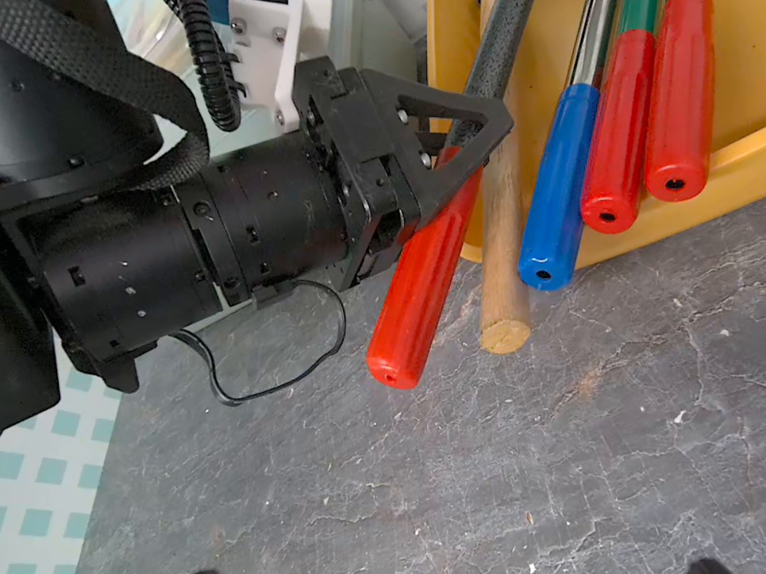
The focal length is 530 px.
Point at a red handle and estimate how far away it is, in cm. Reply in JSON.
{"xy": [683, 55], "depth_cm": 24.6}
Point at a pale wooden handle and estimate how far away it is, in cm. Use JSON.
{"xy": [502, 296], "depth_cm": 24.4}
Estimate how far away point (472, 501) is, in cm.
34.1
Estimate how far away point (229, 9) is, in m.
0.237
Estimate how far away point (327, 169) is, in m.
0.214
